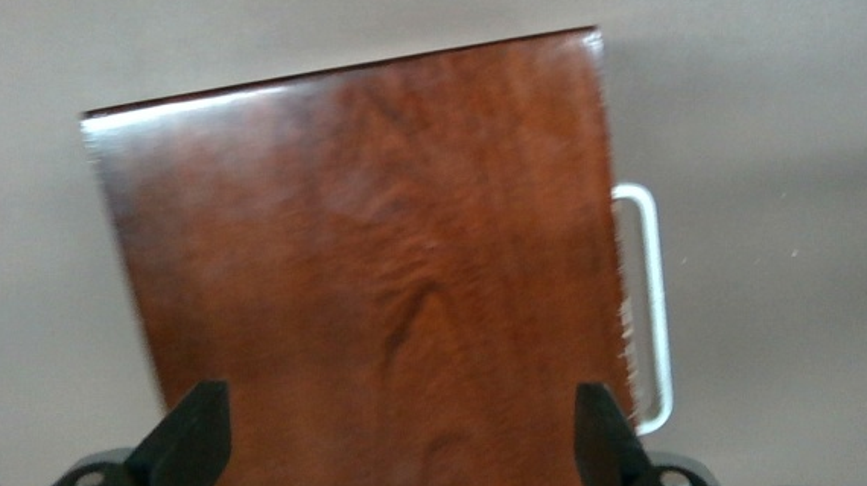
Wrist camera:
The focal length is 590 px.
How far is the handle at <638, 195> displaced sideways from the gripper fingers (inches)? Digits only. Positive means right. 7.2
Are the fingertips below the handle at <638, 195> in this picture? yes
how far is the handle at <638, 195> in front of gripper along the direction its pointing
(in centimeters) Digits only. 35.0
